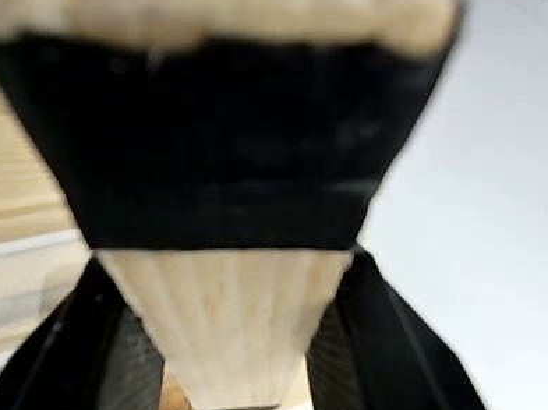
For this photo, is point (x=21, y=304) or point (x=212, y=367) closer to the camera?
point (x=212, y=367)
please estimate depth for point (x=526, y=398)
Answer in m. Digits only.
0.221
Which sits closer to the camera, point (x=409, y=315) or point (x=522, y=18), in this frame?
point (x=409, y=315)
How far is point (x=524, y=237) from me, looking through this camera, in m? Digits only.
0.295
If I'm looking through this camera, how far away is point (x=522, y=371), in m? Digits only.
0.230
